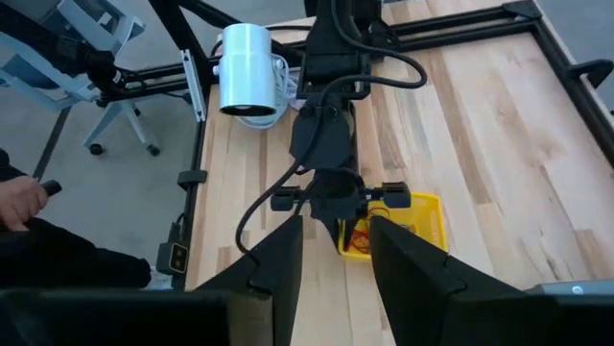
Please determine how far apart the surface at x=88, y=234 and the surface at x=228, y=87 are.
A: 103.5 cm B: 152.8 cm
B
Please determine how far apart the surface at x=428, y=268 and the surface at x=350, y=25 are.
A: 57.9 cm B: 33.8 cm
B
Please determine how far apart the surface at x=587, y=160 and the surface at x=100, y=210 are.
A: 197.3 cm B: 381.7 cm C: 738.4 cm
A
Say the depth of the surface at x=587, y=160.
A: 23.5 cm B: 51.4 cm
B
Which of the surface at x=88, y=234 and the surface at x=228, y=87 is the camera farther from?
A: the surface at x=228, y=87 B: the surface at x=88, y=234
B
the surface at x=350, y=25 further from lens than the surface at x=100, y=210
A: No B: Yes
A
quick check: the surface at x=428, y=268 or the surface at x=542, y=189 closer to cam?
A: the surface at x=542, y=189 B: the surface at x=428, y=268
B
